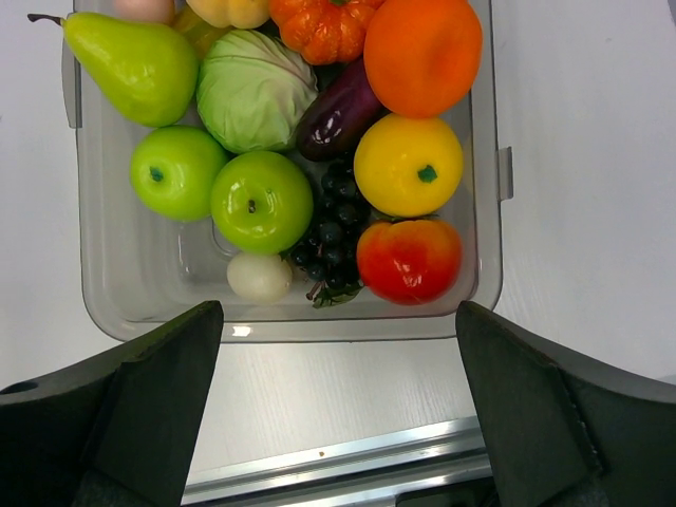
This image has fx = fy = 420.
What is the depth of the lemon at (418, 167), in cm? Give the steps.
Real size ≈ 7.6 cm
Endpoints: (354, 161), (461, 171)
Size in the image = sqrt((461 - 354)^2 + (171 - 161)^2) = 107 px
Distance = focal length * real size / size in the image = 420 * 7.6 / 107 = 29.8 cm
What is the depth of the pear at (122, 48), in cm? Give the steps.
Real size ≈ 5.6 cm
Endpoints: (93, 77), (149, 23)
Size in the image = sqrt((149 - 93)^2 + (77 - 23)^2) = 78 px
Distance = focal length * real size / size in the image = 420 * 5.6 / 78 = 30.2 cm
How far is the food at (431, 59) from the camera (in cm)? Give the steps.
Real size ≈ 7.0 cm
Endpoints: (364, 59), (480, 59)
Size in the image = 480 - 364 = 116 px
Distance = focal length * real size / size in the image = 420 * 7.0 / 116 = 25.3 cm
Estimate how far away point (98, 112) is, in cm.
31.5
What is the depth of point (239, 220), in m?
0.305
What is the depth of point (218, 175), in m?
0.315
